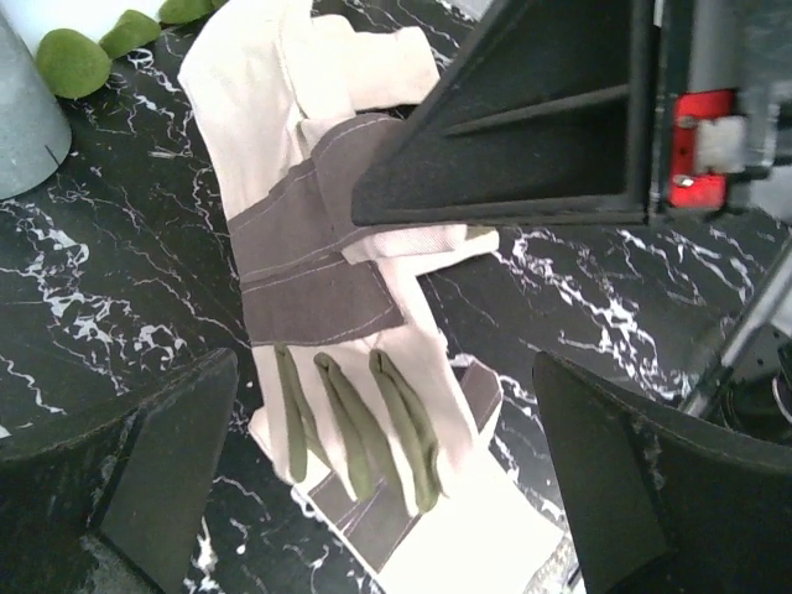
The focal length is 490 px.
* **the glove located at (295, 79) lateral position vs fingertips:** 3 centimeters to the left.
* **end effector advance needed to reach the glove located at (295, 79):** 10 centimeters.
